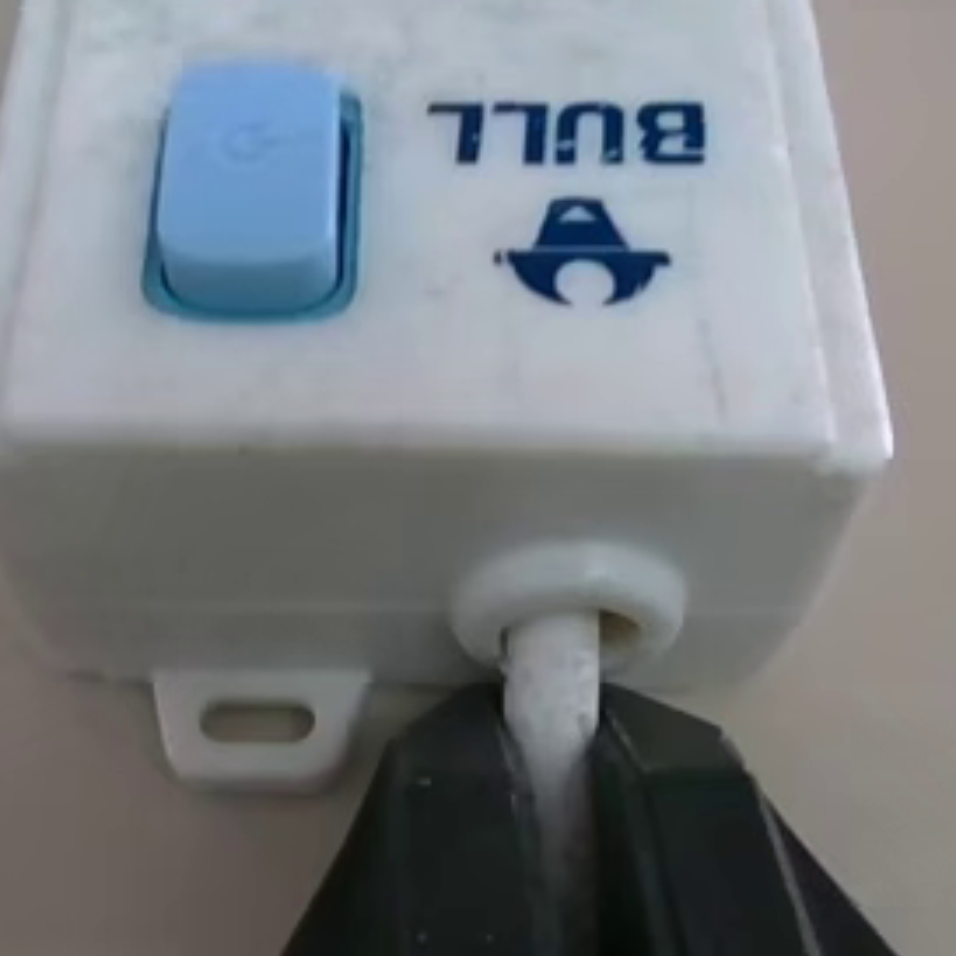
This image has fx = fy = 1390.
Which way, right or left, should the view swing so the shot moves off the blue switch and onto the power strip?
Right.

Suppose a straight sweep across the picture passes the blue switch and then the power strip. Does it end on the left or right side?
Right.

